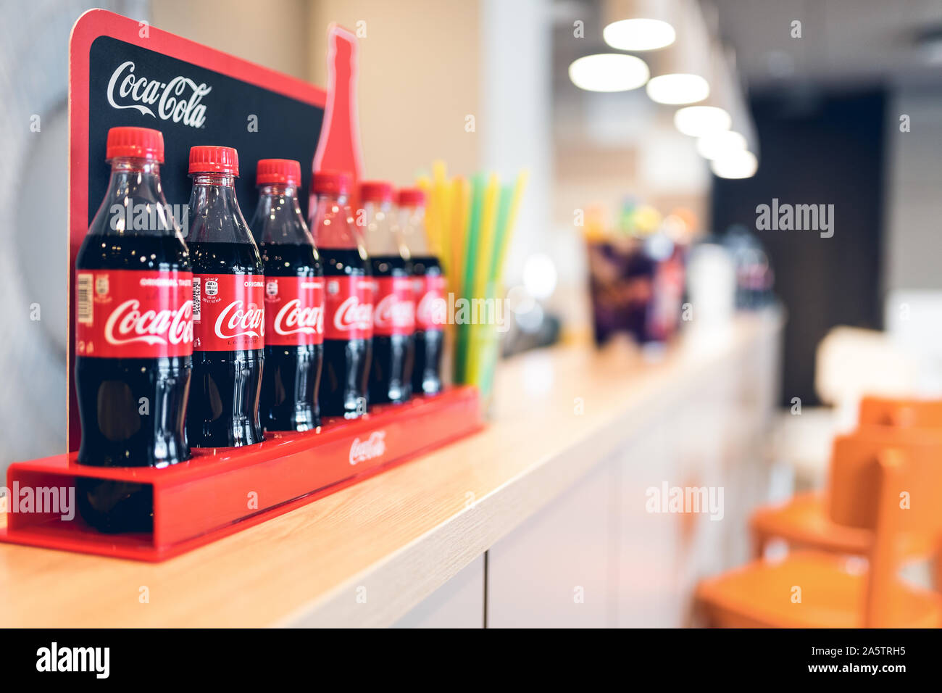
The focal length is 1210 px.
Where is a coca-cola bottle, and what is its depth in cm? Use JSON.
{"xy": [132, 334], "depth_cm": 71.8}
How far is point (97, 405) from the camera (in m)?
0.729
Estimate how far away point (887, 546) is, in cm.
133.5
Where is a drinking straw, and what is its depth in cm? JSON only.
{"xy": [498, 270], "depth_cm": 109.8}
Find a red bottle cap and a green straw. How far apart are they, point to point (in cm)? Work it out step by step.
Red bottle cap: at (135, 143), depth ≈ 73.3 cm
Green straw: at (468, 273), depth ≈ 108.0 cm
Gap across the image ≈ 21.0 cm
Depth gap = 108.0 - 73.3 = 34.7 cm
Total distance = sqrt(gap across the image^2 + depth gap^2) = sqrt(21.0^2 + 34.7^2) = 40.6 cm
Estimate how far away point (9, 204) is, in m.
0.928
